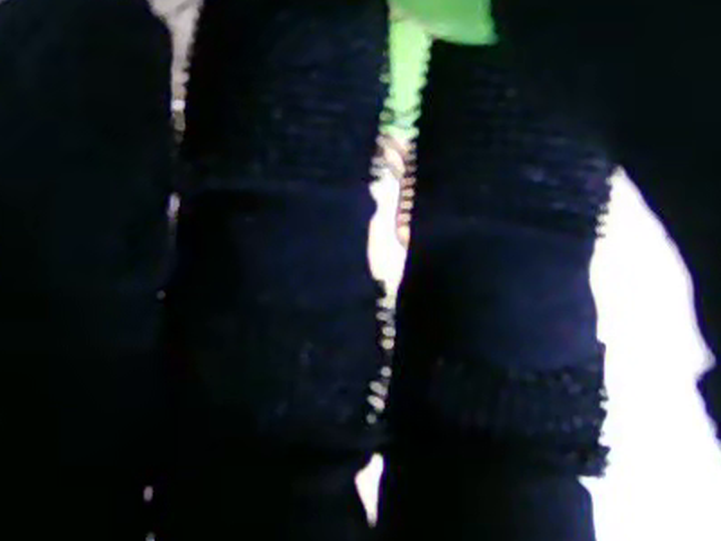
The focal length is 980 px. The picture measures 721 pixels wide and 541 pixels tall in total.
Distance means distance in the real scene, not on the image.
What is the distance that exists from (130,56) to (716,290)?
50mm

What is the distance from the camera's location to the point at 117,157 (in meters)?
0.084

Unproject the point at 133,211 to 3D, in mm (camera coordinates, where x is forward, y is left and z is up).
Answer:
(87, 21, 5)

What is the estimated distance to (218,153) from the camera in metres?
0.097

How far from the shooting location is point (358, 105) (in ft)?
0.326

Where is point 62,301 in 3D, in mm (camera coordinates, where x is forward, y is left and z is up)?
(85, 27, -3)

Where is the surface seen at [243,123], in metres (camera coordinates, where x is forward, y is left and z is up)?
(0.096, 0.012, 0.015)

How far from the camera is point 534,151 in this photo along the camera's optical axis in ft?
0.365

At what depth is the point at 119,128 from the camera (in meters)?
0.084

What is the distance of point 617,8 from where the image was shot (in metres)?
0.073

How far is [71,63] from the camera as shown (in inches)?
3.21

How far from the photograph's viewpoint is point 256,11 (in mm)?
95

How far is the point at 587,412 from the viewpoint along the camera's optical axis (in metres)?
0.114
